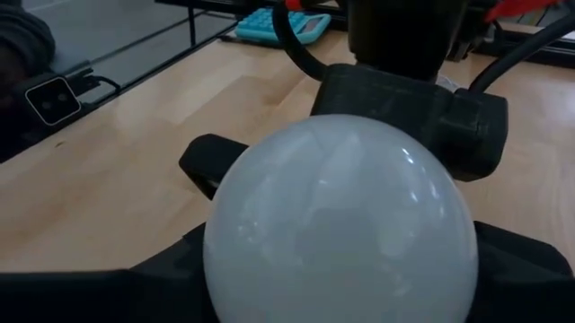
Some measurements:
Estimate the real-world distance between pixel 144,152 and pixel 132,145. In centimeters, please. 2.1 centimeters
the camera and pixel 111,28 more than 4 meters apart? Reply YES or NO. NO
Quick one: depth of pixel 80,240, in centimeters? 23.1 centimeters
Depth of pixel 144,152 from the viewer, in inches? 12.2 inches
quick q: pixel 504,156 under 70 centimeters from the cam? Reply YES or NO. YES
